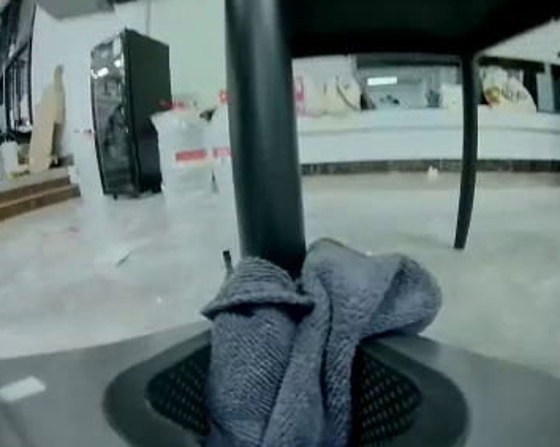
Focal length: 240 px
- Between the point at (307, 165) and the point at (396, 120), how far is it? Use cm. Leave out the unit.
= 62.3
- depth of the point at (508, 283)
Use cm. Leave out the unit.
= 28.1
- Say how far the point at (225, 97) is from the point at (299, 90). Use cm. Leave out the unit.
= 54.2
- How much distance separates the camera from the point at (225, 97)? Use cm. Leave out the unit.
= 106.0
